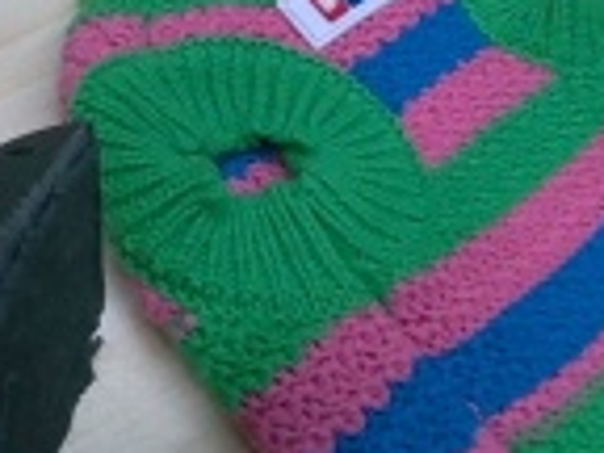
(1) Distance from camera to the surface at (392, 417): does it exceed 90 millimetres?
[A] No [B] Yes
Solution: B
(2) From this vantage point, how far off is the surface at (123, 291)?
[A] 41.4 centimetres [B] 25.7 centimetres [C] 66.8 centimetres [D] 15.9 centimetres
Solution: D
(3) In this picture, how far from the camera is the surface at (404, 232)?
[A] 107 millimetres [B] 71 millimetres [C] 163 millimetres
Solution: C
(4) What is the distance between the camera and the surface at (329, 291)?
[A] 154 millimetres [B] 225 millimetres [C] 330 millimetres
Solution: A
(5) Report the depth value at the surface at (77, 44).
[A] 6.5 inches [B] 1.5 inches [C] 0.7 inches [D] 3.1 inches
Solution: A
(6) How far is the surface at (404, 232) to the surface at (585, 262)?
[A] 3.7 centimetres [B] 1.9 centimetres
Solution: A
